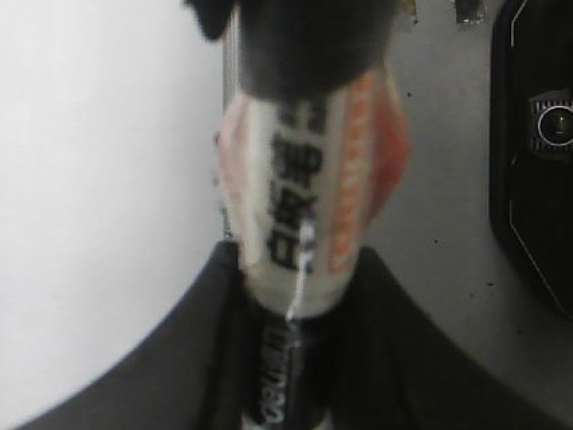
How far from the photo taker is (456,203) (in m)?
1.013

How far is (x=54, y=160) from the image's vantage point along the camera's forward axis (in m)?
0.290

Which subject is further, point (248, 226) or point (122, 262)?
point (122, 262)

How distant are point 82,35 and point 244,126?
237 mm

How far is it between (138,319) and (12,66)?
0.134 metres

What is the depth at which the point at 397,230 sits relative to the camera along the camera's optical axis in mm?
1037

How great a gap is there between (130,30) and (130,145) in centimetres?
5.6

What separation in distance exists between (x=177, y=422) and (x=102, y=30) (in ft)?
0.879

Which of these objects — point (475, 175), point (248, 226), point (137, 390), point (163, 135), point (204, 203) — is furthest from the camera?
point (475, 175)

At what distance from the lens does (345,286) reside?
0.103 m

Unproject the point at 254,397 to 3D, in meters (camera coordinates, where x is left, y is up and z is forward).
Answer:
(0.005, -0.030, 0.115)

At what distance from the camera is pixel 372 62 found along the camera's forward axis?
2.97 inches

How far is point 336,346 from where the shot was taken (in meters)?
0.108

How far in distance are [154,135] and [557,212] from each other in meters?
0.664

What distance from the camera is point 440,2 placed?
0.975 metres

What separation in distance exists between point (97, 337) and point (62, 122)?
10.0 cm

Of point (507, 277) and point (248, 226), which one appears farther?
point (507, 277)

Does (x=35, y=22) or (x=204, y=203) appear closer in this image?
(x=35, y=22)

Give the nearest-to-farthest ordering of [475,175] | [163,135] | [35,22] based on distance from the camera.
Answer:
1. [35,22]
2. [163,135]
3. [475,175]

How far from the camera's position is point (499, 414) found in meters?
0.073

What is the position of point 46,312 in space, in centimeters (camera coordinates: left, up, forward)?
(10.5, -4.2, 29.7)

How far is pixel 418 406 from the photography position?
0.074 metres

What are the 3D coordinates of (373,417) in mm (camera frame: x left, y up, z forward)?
(-11, -26, 88)
